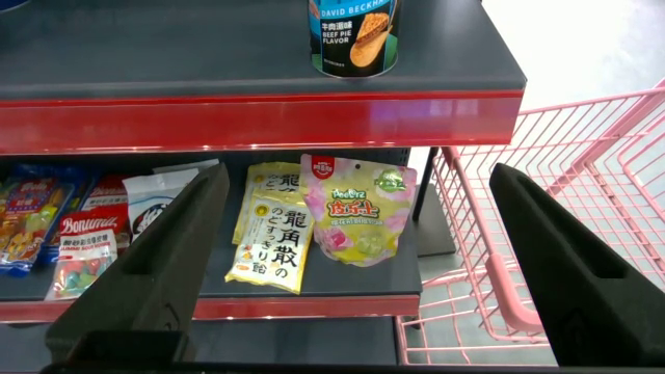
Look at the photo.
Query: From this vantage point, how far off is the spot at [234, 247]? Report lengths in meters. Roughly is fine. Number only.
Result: 0.63
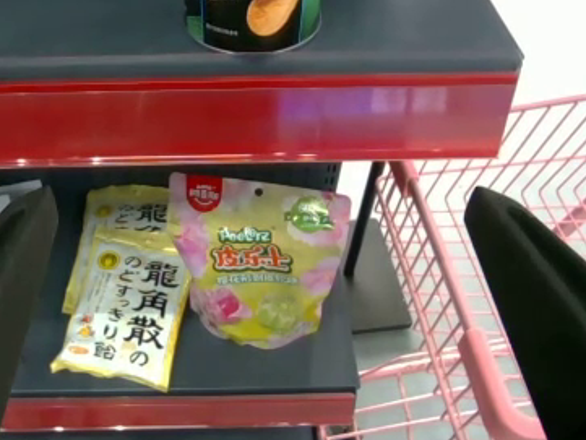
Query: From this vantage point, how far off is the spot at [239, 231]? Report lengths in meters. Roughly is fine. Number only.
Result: 0.52
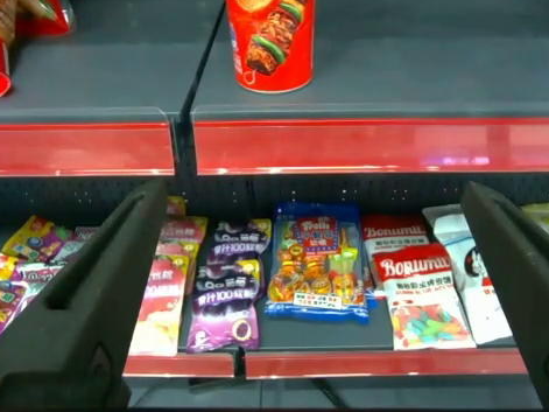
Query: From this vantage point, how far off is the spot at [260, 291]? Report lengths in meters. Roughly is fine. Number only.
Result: 0.63
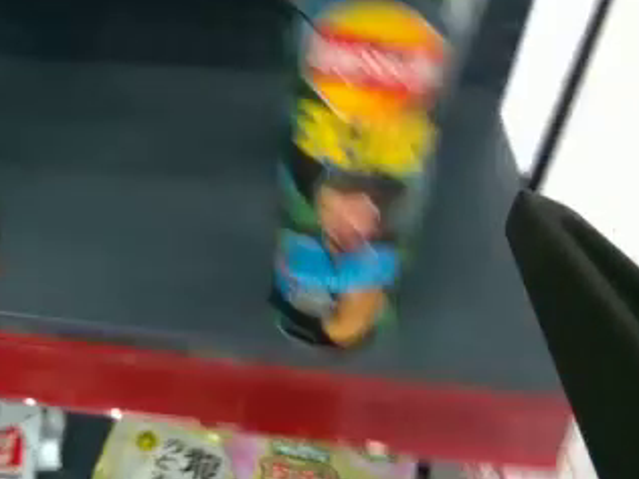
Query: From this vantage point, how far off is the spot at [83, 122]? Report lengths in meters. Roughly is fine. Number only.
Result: 0.48
